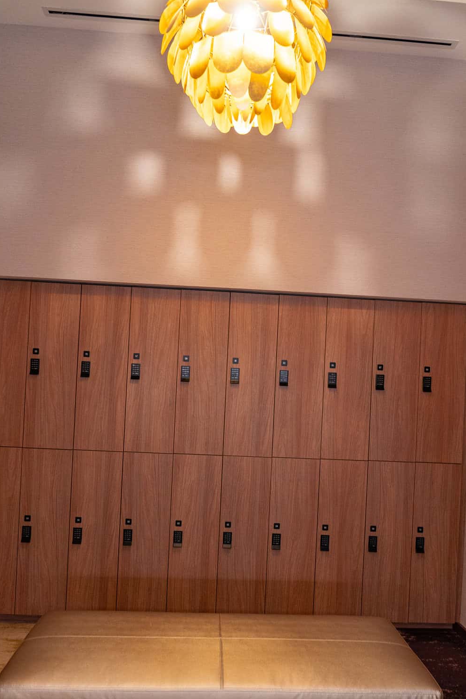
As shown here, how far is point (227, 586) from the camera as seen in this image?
172 inches

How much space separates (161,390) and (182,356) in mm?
277

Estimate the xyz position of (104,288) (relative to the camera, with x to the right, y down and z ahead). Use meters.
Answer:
(-0.88, -0.41, 4.49)

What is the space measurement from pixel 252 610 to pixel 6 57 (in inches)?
160

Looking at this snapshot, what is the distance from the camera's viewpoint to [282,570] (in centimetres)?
440

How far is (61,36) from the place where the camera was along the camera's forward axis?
446 cm

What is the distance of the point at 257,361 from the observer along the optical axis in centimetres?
449

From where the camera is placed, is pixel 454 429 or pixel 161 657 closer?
pixel 161 657

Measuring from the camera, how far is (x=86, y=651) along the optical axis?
2.67 meters

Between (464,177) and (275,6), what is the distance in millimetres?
2817

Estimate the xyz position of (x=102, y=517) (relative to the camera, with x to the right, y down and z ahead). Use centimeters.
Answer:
(-89, 115, 440)

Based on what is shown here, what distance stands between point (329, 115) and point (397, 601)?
339 centimetres

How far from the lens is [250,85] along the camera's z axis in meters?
2.22

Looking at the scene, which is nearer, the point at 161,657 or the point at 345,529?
the point at 161,657

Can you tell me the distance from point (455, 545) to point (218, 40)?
3684 mm

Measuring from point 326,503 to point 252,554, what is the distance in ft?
2.02

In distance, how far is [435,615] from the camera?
14.6 ft

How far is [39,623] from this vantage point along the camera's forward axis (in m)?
3.03

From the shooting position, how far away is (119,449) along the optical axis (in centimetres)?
442

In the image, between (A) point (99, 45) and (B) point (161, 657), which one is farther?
(A) point (99, 45)

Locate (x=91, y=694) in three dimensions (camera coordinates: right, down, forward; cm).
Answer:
(-54, 132, 244)
